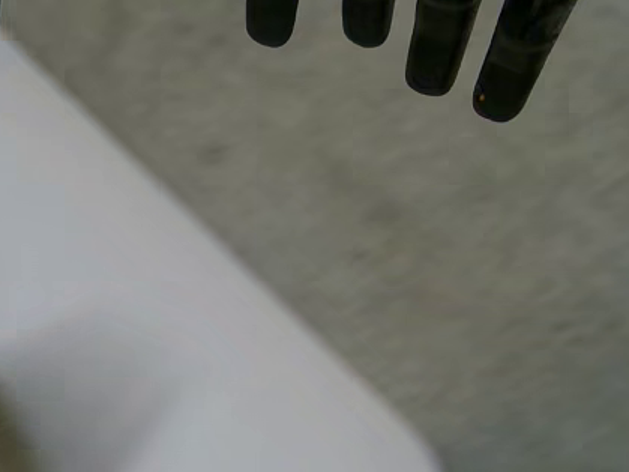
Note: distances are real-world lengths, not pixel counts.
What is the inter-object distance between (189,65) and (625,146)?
46.0 cm

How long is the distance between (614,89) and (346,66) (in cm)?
26.5

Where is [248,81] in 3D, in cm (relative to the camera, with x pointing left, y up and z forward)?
(7.3, 16.8, 64.9)

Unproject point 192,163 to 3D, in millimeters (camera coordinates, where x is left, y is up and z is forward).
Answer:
(141, 84, 676)

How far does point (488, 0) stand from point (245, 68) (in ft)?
0.835

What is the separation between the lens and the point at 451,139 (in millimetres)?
643

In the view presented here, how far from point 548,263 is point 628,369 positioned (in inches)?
5.87

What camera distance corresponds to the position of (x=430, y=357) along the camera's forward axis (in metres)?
0.703

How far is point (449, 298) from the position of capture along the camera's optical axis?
0.684 m

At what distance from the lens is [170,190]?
684mm

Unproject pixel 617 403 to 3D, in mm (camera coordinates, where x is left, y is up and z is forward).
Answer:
(-337, -188, 690)

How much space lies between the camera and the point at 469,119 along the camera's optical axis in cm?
63.7

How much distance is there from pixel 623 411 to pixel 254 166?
49.6 cm

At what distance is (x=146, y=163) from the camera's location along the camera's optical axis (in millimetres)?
679

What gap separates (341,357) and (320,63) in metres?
0.337

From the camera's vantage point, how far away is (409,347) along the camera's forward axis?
2.306 ft

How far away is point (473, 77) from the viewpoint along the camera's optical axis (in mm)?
626

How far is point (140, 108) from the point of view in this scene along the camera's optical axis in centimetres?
66.7
